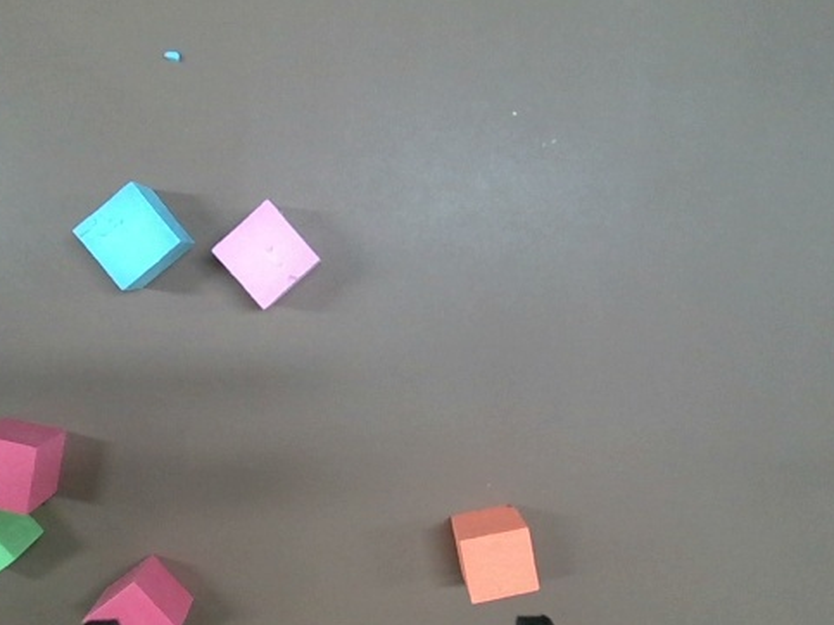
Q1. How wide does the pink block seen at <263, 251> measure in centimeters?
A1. Approx. 5.8 cm

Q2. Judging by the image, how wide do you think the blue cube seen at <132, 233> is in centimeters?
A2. Approx. 6.7 cm

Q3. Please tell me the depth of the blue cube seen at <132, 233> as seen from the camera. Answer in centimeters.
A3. Approx. 51.2 cm

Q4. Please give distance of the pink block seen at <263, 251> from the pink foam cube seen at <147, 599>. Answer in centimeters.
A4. Approx. 30.9 cm

